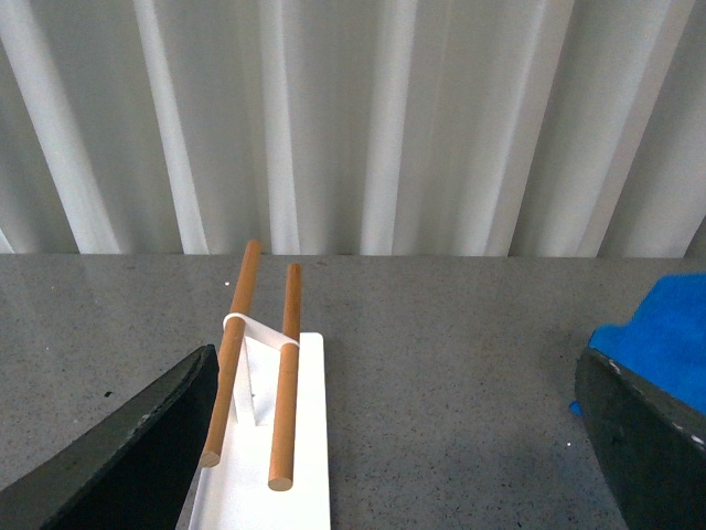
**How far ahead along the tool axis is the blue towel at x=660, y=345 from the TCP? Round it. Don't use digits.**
twenty centimetres

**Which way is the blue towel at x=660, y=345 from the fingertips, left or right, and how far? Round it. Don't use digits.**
right by twenty-five centimetres

